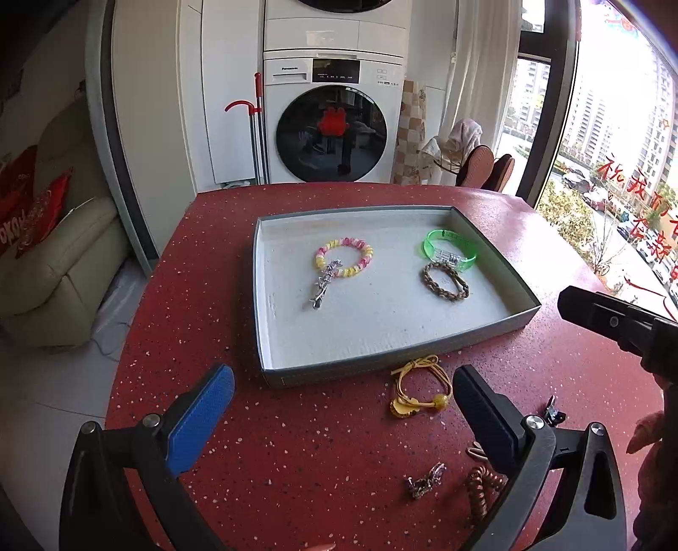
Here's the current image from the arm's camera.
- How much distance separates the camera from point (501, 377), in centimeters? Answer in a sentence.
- Point (501, 377) appears at a camera distance of 21.1cm.
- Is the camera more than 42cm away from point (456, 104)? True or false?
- True
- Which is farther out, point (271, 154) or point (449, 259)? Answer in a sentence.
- Comparing point (449, 259) and point (271, 154), the more distant object is point (271, 154).
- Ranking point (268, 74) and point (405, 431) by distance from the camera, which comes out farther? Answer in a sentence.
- Comparing point (405, 431) and point (268, 74), the more distant object is point (268, 74).
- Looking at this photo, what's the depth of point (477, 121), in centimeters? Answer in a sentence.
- In camera coordinates, point (477, 121) has a depth of 87.6cm.
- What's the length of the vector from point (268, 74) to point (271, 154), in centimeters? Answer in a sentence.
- The distance of point (268, 74) from point (271, 154) is about 38.2cm.
